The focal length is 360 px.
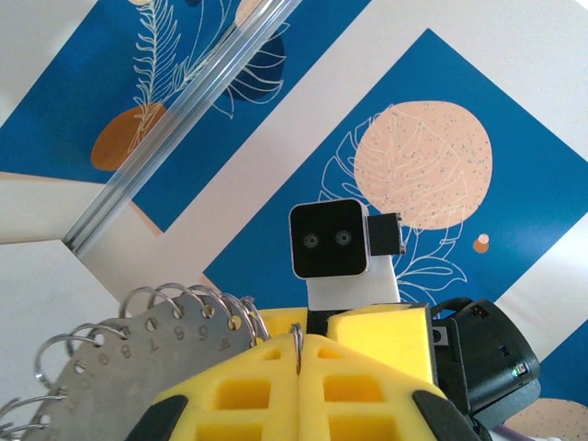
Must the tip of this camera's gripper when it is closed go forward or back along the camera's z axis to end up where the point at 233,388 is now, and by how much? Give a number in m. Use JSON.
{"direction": "back", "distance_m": 0.022}

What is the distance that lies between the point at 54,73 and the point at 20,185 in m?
0.19

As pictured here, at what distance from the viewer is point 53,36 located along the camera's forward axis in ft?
1.33

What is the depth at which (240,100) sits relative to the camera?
69.4 centimetres

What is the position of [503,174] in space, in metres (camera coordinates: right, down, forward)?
(0.366, -0.080, 0.626)

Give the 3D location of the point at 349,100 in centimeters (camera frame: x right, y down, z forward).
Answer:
(10.1, -22.0, 66.5)

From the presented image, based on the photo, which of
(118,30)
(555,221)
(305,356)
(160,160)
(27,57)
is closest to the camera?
(305,356)

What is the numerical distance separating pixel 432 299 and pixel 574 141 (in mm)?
362

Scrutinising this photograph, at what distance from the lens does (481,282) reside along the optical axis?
632 mm

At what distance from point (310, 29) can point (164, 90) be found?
11.50 inches

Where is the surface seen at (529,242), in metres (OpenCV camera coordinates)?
(0.407, 0.038, 0.620)

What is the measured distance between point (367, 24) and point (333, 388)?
71.8cm

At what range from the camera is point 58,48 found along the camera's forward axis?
1.380 ft

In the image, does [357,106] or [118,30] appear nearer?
[118,30]

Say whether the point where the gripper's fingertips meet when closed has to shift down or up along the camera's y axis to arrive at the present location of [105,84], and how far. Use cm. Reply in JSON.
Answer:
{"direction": "up", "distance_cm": 22.9}

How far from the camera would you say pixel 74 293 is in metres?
0.60

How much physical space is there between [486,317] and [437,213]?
44.0 cm

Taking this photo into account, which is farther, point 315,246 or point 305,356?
point 315,246

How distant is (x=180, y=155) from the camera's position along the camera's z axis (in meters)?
0.71

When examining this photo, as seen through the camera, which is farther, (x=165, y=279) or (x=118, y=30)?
(x=165, y=279)

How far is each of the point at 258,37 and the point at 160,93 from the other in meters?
0.21

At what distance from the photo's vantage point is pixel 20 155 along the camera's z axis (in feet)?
1.60

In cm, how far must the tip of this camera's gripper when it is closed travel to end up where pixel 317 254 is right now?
10.5

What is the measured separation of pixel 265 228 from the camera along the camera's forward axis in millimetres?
688

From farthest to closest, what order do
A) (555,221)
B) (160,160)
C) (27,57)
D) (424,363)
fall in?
1. (160,160)
2. (555,221)
3. (27,57)
4. (424,363)

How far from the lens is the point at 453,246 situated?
63.9 centimetres

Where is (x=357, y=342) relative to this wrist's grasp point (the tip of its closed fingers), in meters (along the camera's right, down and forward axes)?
(0.016, -0.001, 0.008)
